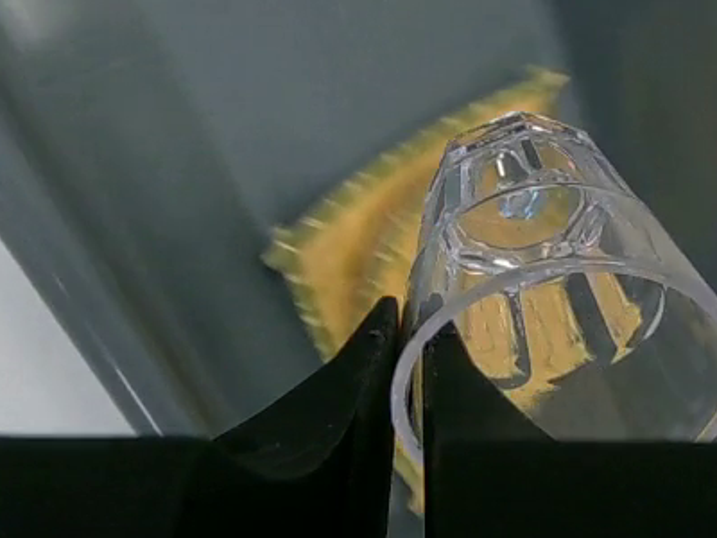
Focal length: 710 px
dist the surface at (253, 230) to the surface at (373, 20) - 13.8 cm.
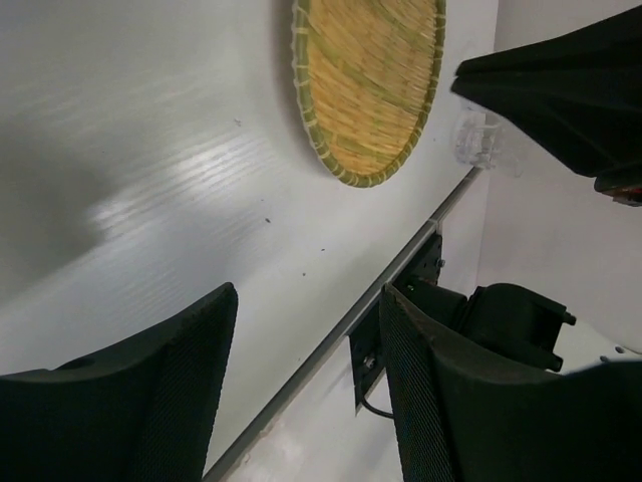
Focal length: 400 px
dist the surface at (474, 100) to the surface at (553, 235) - 49.5 cm.
